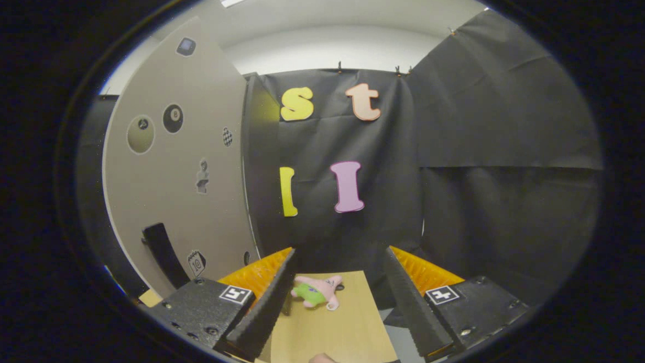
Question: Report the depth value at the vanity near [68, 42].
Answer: no vanity visible

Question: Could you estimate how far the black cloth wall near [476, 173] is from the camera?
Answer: ~51.8 centimeters

